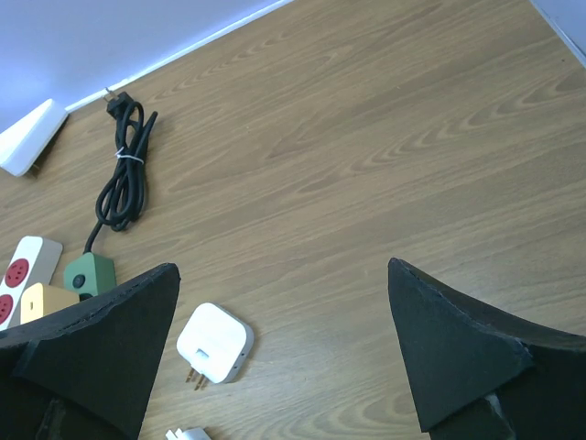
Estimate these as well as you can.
Prompt: Which is farther out, the plug at (215, 342) or pixel (377, 66)?
Response: pixel (377, 66)

Prompt: How much deeper does pixel (107, 45) sit in the image than pixel (279, 195)?
Response: around 14.7 cm

Prompt: Is it pixel (4, 96) or pixel (330, 423) that's closer to the camera?
Response: pixel (330, 423)

Prompt: is pixel (355, 381) closer than 60 cm to the camera
(Y/N)
Response: Y

Prompt: Pixel (355, 381) is how far from the plug at (215, 342)?
Response: around 12.7 cm

Prompt: What is the distance between the camera and pixel (423, 177)?
Response: around 33.5 cm

